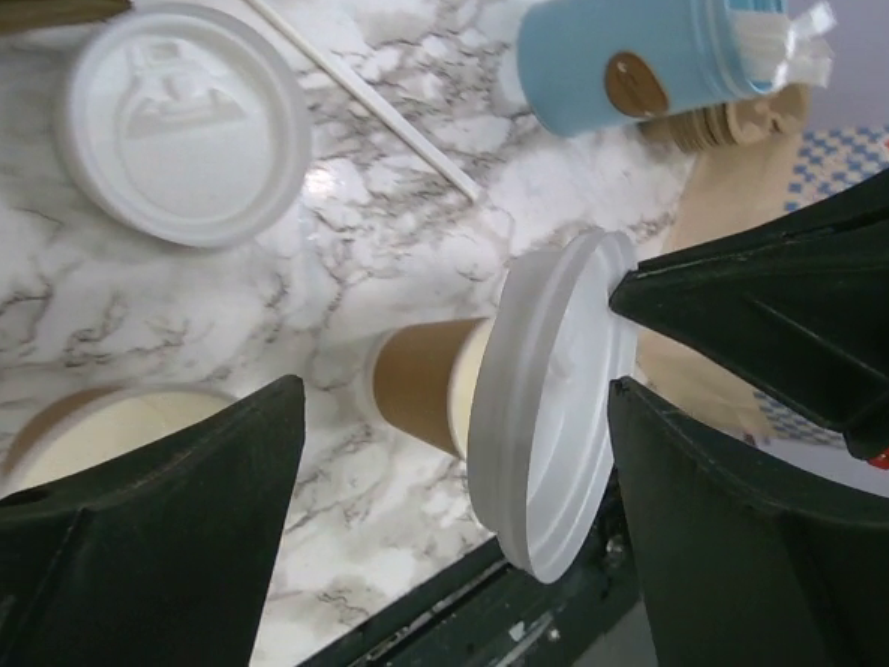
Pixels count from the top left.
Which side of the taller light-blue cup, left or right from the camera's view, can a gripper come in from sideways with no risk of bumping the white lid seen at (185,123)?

right

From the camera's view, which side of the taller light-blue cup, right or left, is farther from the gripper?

right

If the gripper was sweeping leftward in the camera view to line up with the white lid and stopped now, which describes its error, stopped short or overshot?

stopped short

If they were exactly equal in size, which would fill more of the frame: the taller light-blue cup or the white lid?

the white lid

